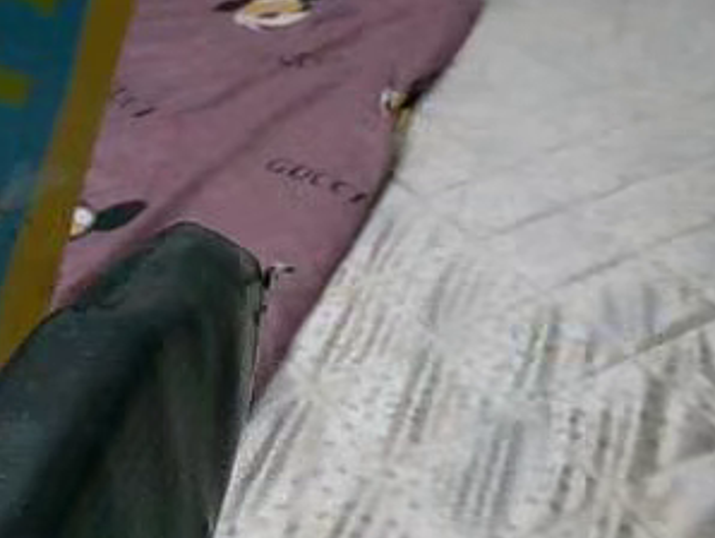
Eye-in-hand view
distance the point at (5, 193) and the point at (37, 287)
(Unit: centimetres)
2.8 cm
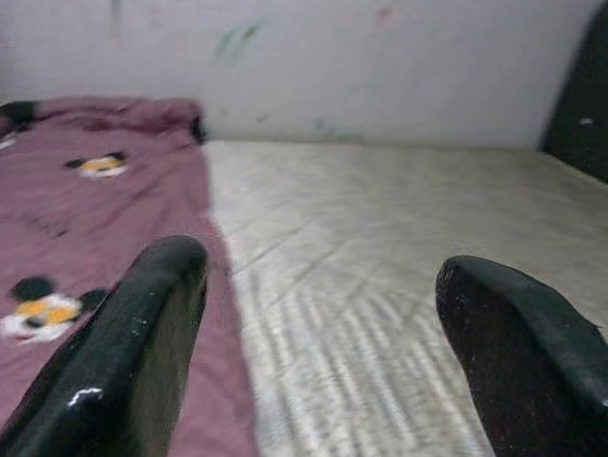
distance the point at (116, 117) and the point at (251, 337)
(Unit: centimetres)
80.3 cm
